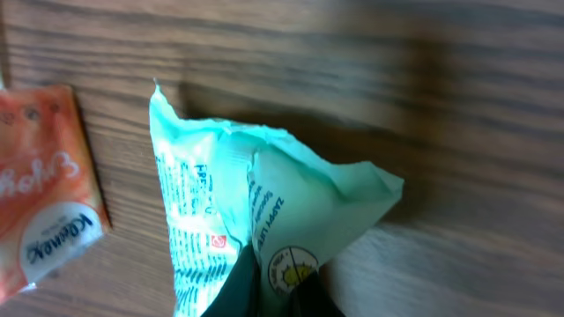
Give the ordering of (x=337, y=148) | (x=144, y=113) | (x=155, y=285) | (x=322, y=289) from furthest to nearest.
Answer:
(x=155, y=285)
(x=144, y=113)
(x=337, y=148)
(x=322, y=289)

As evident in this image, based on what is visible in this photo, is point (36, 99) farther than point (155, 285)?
No

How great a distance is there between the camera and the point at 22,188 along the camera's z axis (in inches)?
4.24

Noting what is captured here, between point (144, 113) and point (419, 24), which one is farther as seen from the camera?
point (144, 113)

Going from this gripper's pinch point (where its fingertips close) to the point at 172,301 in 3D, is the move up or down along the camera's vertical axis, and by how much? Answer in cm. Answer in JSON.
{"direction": "down", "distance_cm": 4.2}

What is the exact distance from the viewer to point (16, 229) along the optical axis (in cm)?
10.7

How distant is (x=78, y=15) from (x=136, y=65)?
0.03 meters

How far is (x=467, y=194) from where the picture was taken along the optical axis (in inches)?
3.34

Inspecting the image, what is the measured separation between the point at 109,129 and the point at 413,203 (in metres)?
0.12

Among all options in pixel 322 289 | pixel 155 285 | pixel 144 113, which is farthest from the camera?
pixel 155 285

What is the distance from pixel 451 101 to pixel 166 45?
9.3cm

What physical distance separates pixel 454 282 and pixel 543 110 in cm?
6.0

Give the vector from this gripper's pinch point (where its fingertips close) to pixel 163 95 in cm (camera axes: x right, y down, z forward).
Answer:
(-4.3, -5.8, 1.0)

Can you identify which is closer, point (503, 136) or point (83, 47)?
point (503, 136)

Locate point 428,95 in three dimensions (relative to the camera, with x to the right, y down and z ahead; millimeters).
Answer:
(42, -17, 79)

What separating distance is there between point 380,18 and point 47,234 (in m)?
0.15

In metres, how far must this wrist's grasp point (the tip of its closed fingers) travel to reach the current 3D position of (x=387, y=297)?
0.05

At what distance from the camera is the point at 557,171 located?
75 millimetres

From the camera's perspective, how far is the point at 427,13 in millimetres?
73

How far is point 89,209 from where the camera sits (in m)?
0.13

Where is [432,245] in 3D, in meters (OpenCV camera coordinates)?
(0.051, 0.029, 0.094)

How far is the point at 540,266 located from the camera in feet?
0.28

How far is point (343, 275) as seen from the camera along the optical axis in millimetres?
110

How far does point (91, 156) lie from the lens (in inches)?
5.25

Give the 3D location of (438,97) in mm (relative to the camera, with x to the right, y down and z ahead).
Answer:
(44, -17, 79)

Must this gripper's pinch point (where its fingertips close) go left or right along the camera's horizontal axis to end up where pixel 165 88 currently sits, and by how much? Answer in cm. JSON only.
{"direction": "left", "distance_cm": 4.3}
